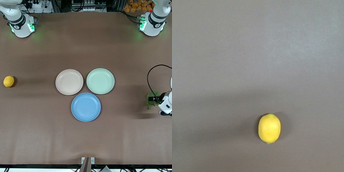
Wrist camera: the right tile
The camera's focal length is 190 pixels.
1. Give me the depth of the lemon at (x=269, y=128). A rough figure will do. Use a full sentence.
The lemon at (x=269, y=128) sits 0.51 m from the camera.
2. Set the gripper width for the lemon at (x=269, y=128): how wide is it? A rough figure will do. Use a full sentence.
A gripper closing on the lemon at (x=269, y=128) needs an opening of about 0.06 m.
